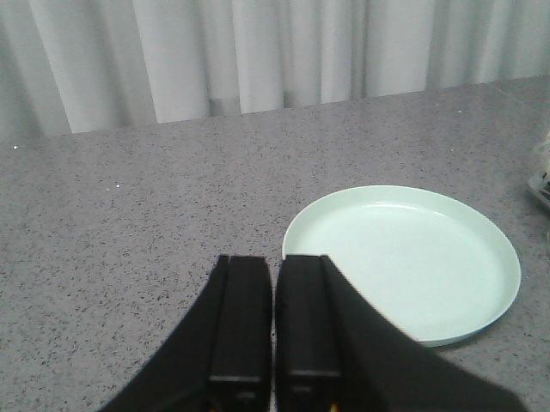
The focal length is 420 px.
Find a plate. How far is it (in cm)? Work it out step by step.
Location: (428, 261)
Edges: (322, 197), (504, 312)
Size in the image = √((504 − 322)² + (312 − 197)²) = 215 px
True size ≈ 18.2 cm
Distance from the camera = focal length × true size / size in the image = 420 × 18.2 / 215 = 35.6 cm
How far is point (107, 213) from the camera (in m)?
0.459
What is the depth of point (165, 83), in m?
0.631
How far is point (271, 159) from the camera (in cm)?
53.4
